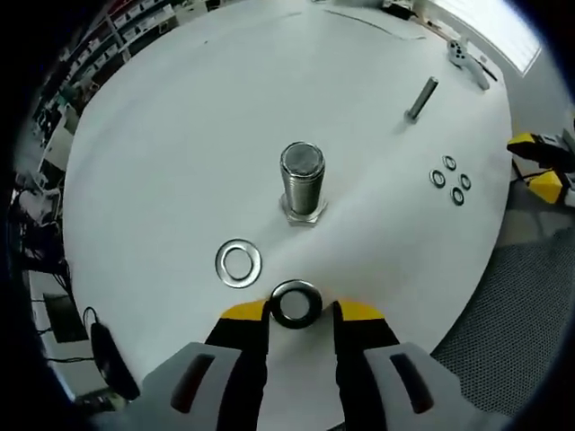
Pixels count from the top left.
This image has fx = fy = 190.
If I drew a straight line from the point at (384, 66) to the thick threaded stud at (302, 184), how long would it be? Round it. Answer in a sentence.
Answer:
The distance separating the point at (384, 66) and the thick threaded stud at (302, 184) is roughly 27 cm.
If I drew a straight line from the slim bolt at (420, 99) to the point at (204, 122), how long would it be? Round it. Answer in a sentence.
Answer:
The distance separating the slim bolt at (420, 99) and the point at (204, 122) is roughly 22 cm.
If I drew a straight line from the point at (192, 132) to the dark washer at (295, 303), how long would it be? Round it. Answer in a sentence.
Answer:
The distance separating the point at (192, 132) and the dark washer at (295, 303) is roughly 19 cm.
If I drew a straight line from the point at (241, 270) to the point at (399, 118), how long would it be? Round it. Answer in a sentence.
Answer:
The distance separating the point at (241, 270) and the point at (399, 118) is roughly 21 cm.
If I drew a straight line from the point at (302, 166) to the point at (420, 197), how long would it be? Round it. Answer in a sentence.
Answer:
The distance separating the point at (302, 166) and the point at (420, 197) is roughly 12 cm.
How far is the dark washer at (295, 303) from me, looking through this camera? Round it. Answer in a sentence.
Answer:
From the viewpoint of this photo, the dark washer at (295, 303) is 13 cm away.
